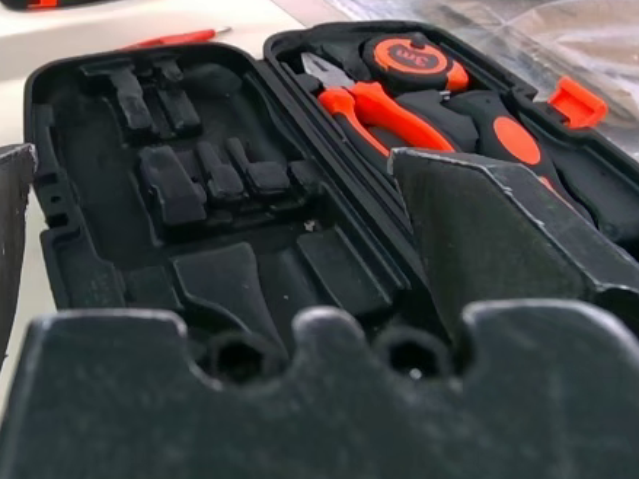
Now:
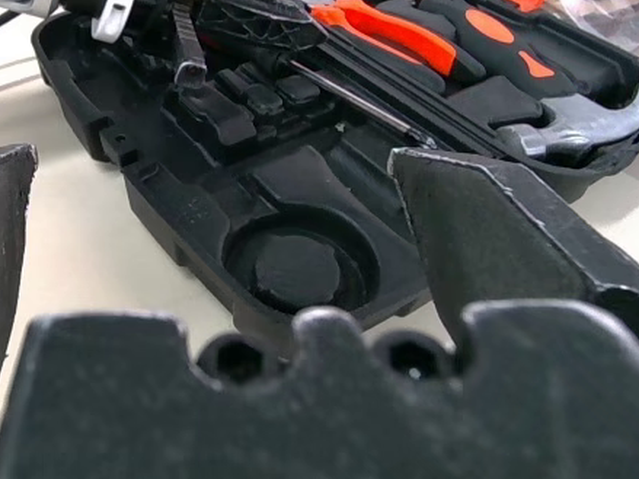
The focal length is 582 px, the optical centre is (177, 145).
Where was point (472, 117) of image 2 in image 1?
hidden
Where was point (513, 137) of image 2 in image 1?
hidden
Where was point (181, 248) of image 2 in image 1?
hidden
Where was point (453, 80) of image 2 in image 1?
hidden
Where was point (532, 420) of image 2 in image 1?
on the gripper
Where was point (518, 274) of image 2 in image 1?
on the gripper
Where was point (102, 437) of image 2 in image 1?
on the gripper
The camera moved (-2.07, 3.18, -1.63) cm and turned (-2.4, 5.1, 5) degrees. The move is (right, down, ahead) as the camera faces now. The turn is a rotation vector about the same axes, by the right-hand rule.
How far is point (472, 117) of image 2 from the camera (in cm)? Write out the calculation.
Match in image 1: hidden, so can't triangulate
Estimated depth ≈ 27.8 cm
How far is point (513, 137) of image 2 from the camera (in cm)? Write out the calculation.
Match in image 1: hidden, so can't triangulate
Estimated depth ≈ 26.6 cm
